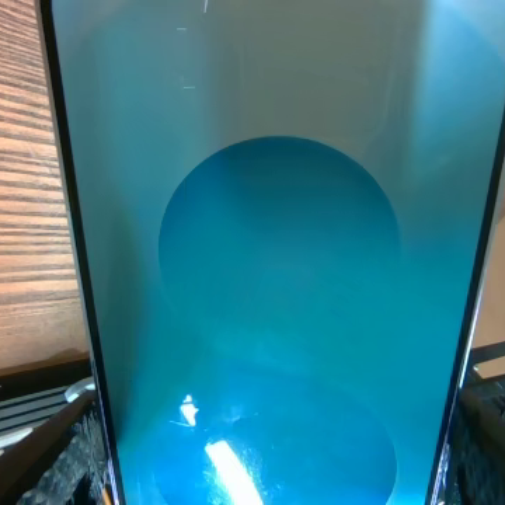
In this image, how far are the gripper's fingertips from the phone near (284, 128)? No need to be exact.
Around 6 cm, I'd say.
